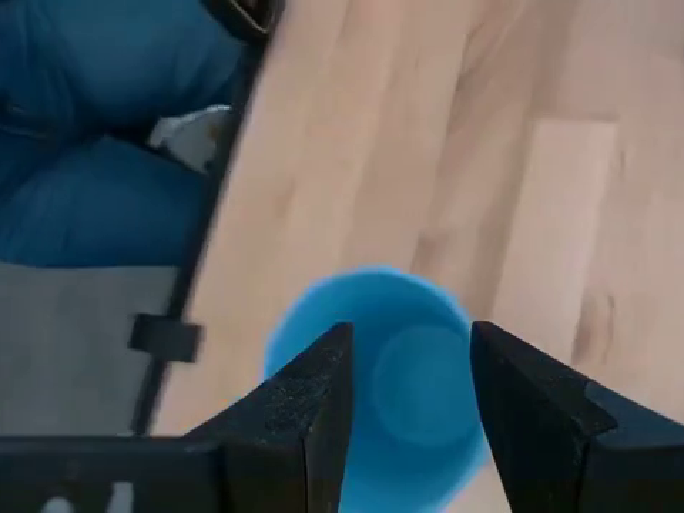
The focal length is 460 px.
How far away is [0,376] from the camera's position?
5.298 ft

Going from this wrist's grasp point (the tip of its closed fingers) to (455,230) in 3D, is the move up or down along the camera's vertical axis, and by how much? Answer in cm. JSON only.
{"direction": "up", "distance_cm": 3.4}

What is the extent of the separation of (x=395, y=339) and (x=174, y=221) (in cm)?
49.9

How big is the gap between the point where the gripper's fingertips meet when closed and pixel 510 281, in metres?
0.15

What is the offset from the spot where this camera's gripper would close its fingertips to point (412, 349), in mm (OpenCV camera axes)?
(21, 32, 143)

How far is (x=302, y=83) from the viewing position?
32.7cm

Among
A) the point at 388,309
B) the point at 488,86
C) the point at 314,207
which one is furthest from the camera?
the point at 314,207

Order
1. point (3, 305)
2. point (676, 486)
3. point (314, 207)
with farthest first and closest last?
point (3, 305)
point (314, 207)
point (676, 486)

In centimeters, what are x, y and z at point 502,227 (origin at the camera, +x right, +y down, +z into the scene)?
(8.8, -1.6, 24.7)

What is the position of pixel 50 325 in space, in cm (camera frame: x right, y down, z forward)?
(-94.9, 22.7, 156.3)

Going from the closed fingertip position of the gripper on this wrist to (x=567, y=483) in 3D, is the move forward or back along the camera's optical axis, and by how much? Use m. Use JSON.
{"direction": "back", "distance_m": 0.047}

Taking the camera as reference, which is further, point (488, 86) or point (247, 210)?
point (247, 210)

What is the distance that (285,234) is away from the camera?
12.00 inches

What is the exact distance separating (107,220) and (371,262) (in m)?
0.48

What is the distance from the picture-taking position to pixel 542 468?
0.224ft

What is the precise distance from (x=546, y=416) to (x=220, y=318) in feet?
0.89

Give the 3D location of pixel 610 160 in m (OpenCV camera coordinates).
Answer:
(0.140, -0.050, 0.230)

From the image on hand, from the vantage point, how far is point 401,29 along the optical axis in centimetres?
30.2

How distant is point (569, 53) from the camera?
0.825 ft

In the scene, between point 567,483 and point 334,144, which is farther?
point 334,144

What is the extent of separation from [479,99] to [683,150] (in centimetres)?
11.0

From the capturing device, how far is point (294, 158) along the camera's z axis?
316mm

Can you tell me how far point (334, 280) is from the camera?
0.17m

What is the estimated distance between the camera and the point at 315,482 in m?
0.07

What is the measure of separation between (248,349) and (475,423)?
147 millimetres

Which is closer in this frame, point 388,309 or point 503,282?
point 388,309

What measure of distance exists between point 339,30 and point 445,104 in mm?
103
